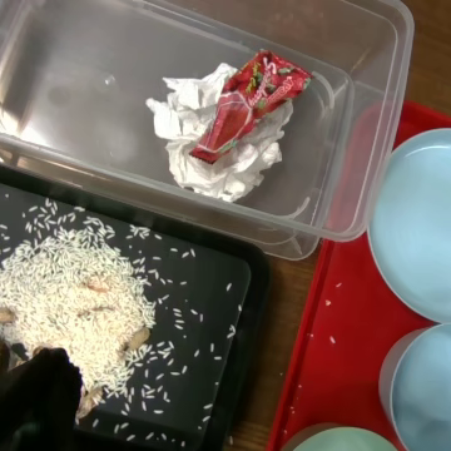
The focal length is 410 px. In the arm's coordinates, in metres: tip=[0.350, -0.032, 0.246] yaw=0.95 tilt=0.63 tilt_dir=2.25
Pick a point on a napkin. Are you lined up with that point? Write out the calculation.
Napkin: at (184, 119)
Where the gripper would land if it went straight down: (215, 311)
Offset right in the image ≈ -0.030 m
Offset up in the image ≈ 0.147 m
Image right, in the arm's axes = (cos(yaw), sin(yaw)) = (cos(0.95), sin(0.95)) = (0.582, 0.813)
Image up, in the arm's axes = (-sin(yaw), cos(yaw)) = (-0.813, 0.582)
Move = offset right * image right + offset up * image up = -0.030 * (0.582, 0.813) + 0.147 * (-0.813, 0.582) = (-0.137, 0.061) m
Target = tip + move = (0.350, -0.032) + (-0.137, 0.061) = (0.213, 0.029) m
Length of the move = sqrt((-0.137)^2 + 0.061^2) = 0.150 m
Lined up (within 0.02 m)? 0.150 >= 0.02, so no
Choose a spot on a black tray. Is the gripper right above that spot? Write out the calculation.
Black tray: at (236, 338)
Where the gripper would land if it went straight down: (215, 311)
Offset right in the image ≈ 0.017 m
Offset up in the image ≈ -0.022 m
Image right, in the arm's axes = (cos(yaw), sin(yaw)) = (cos(0.95), sin(0.95)) = (0.582, 0.813)
Image up, in the arm's axes = (-sin(yaw), cos(yaw)) = (-0.813, 0.582)
Move = offset right * image right + offset up * image up = 0.017 * (0.582, 0.813) + (-0.022) * (-0.813, 0.582) = (0.028, 0.001) m
Target = tip + move = (0.350, -0.032) + (0.028, 0.001) = (0.378, -0.031) m
Length of the move = sqrt(0.028^2 + 0.001^2) = 0.028 m
Lined up (within 0.02 m)? 0.028 >= 0.02, so no
